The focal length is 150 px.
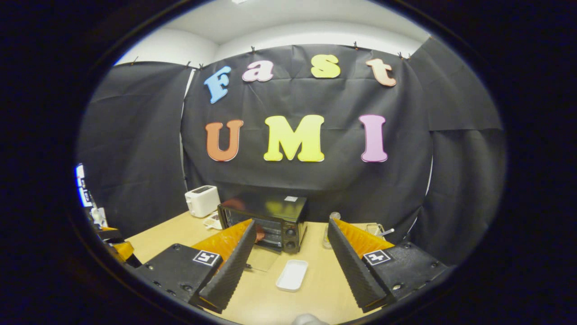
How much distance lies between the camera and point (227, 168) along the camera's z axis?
0.909 meters

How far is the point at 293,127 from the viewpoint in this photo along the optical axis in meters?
0.800

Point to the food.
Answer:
[260,234]

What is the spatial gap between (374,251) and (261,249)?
1.835ft

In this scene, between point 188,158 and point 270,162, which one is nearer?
point 270,162

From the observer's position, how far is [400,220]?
68.5 centimetres

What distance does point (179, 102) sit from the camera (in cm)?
79.7

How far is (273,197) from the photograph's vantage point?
658 millimetres

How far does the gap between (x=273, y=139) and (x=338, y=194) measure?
52.0 cm

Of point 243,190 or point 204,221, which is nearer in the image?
point 204,221

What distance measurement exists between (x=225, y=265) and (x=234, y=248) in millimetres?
24

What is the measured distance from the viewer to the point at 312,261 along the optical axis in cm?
42.8

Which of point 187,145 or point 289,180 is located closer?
point 289,180

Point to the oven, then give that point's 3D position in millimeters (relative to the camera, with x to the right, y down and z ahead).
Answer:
(282, 208), at (-29, 187, 537)

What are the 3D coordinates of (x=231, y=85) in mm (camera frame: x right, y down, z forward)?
(-418, -655, 830)

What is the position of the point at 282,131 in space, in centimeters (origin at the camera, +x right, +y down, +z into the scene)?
(-4.1, -22.6, 81.3)

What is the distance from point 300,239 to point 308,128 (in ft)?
2.077

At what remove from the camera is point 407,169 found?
0.652m

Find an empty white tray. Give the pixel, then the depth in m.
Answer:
(292, 274), 0.354 m

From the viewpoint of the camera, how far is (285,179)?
32.74 inches
